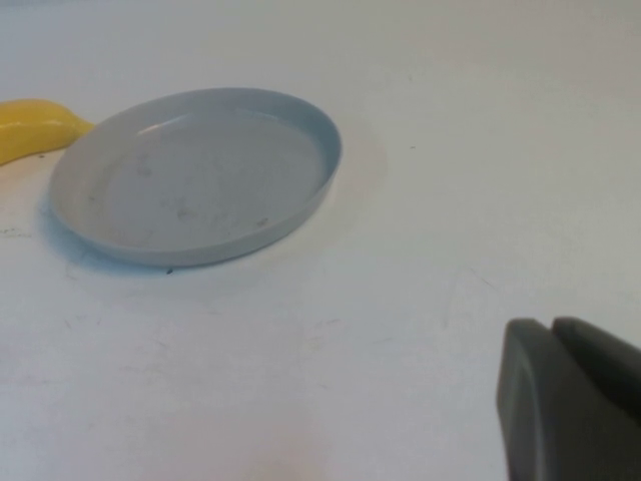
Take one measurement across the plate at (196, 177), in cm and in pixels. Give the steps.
Physical span ≈ 18.9 cm
Opposite edges: (50, 198), (338, 157)
Span in pixels = √((338 − 50)² + (198 − 157)²) = 291 px
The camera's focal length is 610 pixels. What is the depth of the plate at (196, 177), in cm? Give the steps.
Distance = focal length × physical span / span in pixels = 610 × 18.9 / 291 = 39.6 cm
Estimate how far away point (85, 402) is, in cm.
29.0
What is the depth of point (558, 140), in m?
0.439
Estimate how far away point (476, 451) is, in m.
0.259
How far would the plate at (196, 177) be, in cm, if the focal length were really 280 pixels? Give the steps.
Distance = focal length × physical span / span in pixels = 280 × 18.9 / 291 = 18.2 cm
